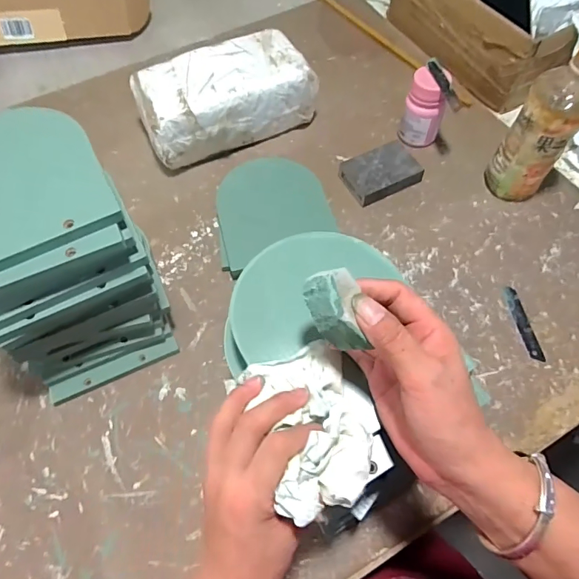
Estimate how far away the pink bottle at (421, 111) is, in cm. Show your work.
Edge pixels: (428, 68), (409, 146)
Real size ≈ 11.6 cm
Size in the image = √((428 − 409)² + (146 − 68)²) = 80 px
Focal length ≈ 440 px
Distance = focal length × real size ÷ size in the image = 440 × 11.6 ÷ 80 = 63.8 cm
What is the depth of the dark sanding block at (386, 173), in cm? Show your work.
Edge pixels: (346, 187), (414, 157)
Real size ≈ 10.5 cm
Size in the image = √((414 − 346)² + (187 − 157)²) = 74 px
Distance = focal length × real size ÷ size in the image = 440 × 10.5 ÷ 74 = 62.4 cm
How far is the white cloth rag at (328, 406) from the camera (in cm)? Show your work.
Edge pixels: (255, 363), (316, 520)
Real size ≈ 11.5 cm
Size in the image = √((316 − 255)² + (520 − 363)²) = 168 px
Distance = focal length × real size ÷ size in the image = 440 × 11.5 ÷ 168 = 30.1 cm
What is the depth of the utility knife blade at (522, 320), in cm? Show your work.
Edge pixels: (507, 286), (540, 362)
Real size ≈ 9.9 cm
Size in the image = √((540 − 507)² + (362 − 286)²) = 83 px
Distance = focal length × real size ÷ size in the image = 440 × 9.9 ÷ 83 = 52.5 cm
